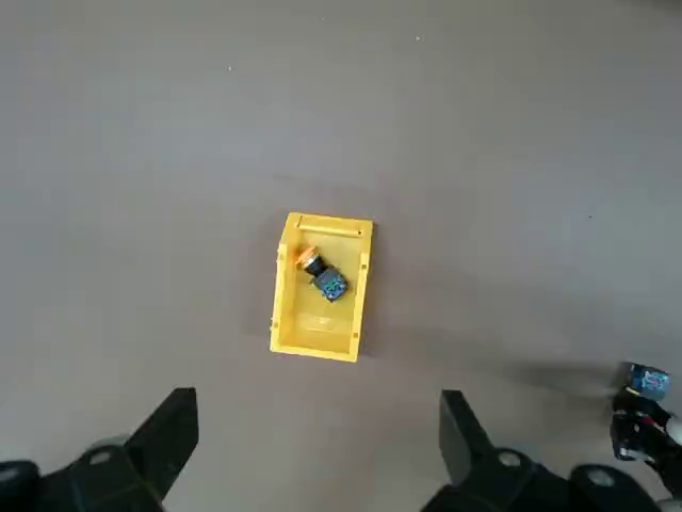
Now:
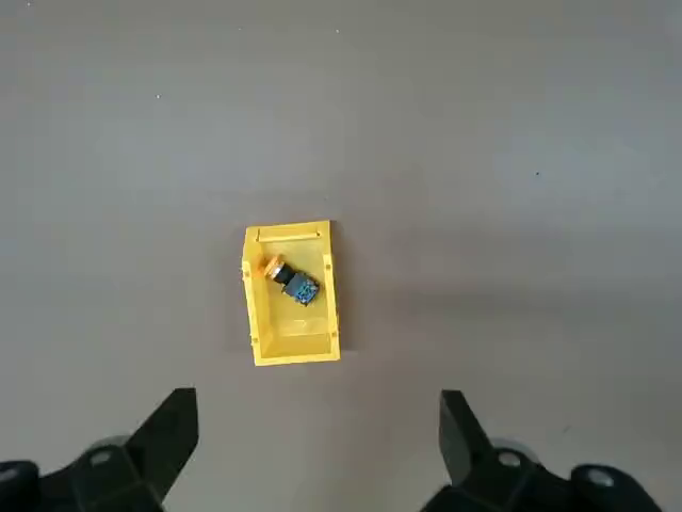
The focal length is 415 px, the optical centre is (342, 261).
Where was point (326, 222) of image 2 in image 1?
[369, 223]
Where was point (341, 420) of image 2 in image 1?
[344, 425]
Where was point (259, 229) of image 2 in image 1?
[301, 216]
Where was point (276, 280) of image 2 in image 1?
[307, 270]
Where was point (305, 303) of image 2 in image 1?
[331, 299]
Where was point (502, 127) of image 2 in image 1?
[564, 159]
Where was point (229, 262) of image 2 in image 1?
[265, 244]
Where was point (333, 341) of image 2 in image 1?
[352, 342]
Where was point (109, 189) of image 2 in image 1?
[163, 151]
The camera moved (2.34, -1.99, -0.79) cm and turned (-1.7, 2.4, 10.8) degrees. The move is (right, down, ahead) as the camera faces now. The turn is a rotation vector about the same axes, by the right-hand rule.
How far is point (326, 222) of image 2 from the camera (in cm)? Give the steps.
Match in image 1: (369, 223)
Lens distortion: small
With the camera's turn undone = (369, 223) rotated by (1.7, -2.4, -10.8) degrees = (343, 208)
Disparity in x = 343 - 326 = 17 px
Pixels from centre = 343 - 342 = 1 px
Depth = (focal length * move right - pixels from centre * move ahead) / disparity = (415 * 2.34 - 1 * (-0.79)) / 17 = (971.1 - (-0.79)) / 17 = 971.89 / 17 = 57.2 cm
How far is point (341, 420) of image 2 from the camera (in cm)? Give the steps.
Match in image 1: (344, 425)
Lens distortion: small
With the camera's turn undone = (344, 425) rotated by (1.7, -2.4, -10.8) degrees = (356, 409)
Disparity in x = 356 - 341 = 15 px
Pixels from centre = 356 - 342 = 14 px
Depth = (focal length * move right - pixels from centre * move ahead) / disparity = (415 * 2.34 - 14 * (-0.79)) / 15 = (971.1 - (-11.06)) / 15 = 982.16 / 15 = 65.5 cm
